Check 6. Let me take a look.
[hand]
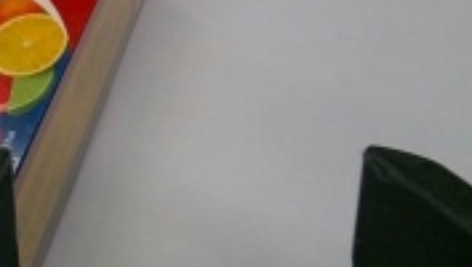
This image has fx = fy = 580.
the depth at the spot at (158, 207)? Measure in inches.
8.9
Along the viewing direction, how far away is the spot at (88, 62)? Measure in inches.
8.6
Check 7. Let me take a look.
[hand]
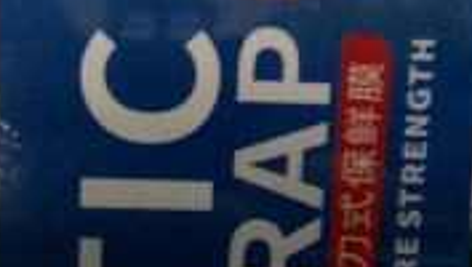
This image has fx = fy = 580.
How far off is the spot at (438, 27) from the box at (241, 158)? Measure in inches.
0.9
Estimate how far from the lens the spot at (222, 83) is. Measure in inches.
2.1
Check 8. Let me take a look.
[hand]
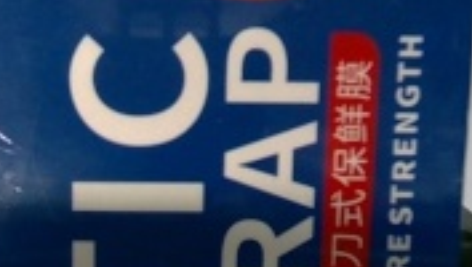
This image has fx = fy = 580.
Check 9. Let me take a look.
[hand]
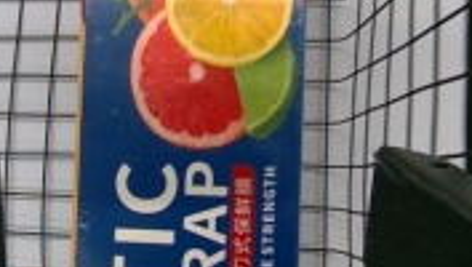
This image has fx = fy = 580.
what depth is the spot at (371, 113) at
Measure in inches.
7.6
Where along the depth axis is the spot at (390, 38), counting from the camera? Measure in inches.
7.7
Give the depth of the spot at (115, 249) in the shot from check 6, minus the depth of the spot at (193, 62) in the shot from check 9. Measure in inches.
3.2
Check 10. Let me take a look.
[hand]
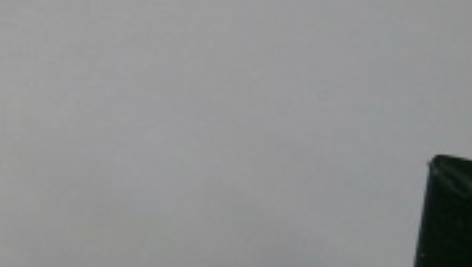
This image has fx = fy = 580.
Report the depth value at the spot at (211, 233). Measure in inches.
8.1
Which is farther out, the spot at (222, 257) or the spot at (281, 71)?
spot at (281, 71)
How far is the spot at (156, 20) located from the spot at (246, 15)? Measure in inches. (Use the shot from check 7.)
0.3
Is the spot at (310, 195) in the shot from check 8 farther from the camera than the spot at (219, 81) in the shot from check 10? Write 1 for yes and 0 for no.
0
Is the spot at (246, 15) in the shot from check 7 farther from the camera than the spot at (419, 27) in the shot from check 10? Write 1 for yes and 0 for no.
0
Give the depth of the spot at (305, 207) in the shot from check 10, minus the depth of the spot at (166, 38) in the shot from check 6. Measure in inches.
-2.4
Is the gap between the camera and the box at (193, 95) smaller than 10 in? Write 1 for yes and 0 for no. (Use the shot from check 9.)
1
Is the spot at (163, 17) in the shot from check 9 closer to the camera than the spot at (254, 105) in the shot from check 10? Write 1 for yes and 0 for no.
1
